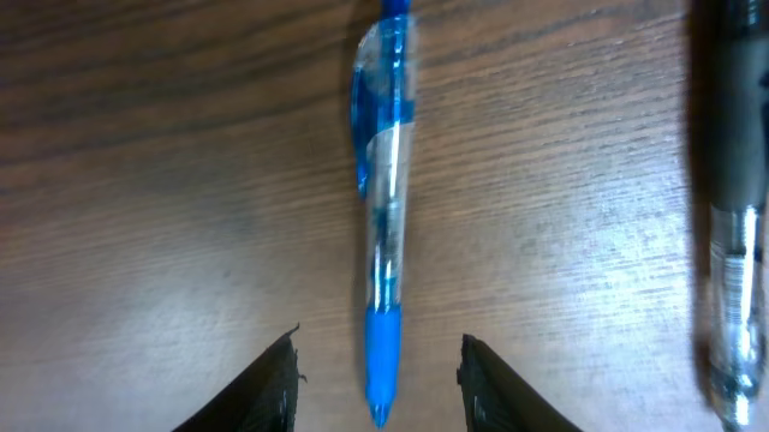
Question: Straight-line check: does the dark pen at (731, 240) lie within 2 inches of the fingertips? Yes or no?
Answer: no

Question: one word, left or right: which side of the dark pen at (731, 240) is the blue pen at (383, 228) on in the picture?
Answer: left

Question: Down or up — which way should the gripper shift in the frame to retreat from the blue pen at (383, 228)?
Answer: down

